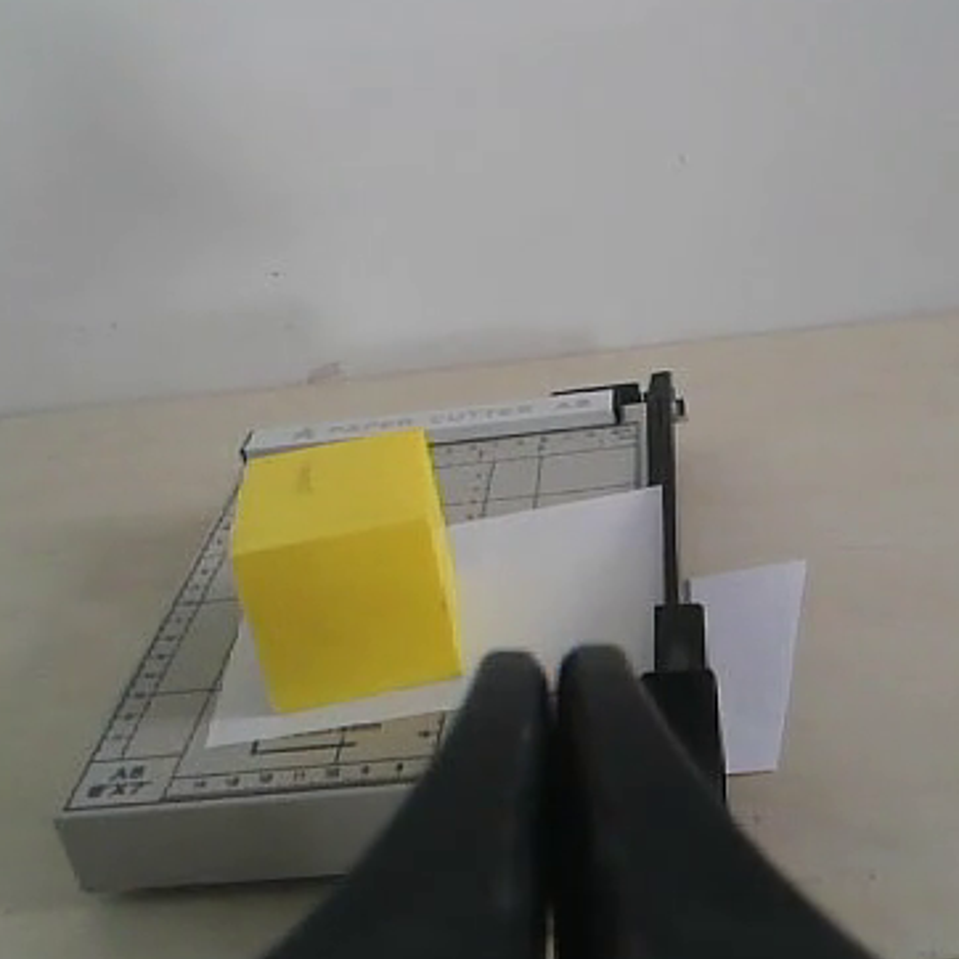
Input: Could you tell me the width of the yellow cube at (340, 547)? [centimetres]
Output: 6.3 centimetres
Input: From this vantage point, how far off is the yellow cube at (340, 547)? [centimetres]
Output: 38.2 centimetres
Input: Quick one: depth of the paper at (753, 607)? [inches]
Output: 18.6 inches
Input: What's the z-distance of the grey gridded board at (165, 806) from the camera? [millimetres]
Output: 377 millimetres
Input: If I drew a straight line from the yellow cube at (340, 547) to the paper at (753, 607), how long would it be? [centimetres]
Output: 16.6 centimetres
